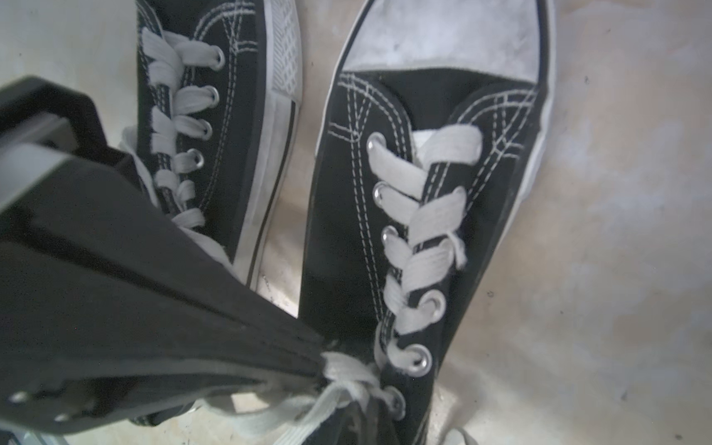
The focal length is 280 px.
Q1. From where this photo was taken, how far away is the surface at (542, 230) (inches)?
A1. Roughly 4.4 in from the viewpoint.

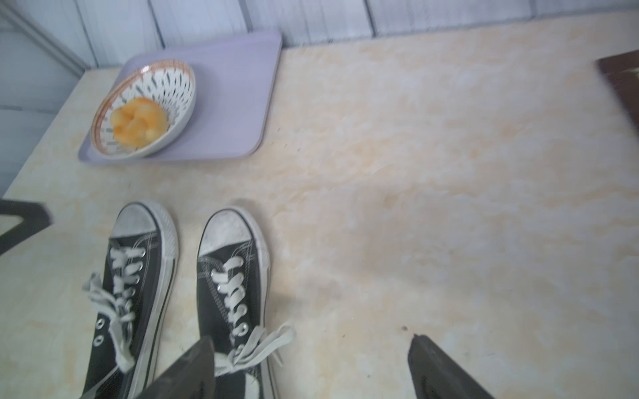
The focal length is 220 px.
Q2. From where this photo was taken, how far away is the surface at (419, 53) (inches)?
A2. Roughly 13.3 in from the viewpoint.

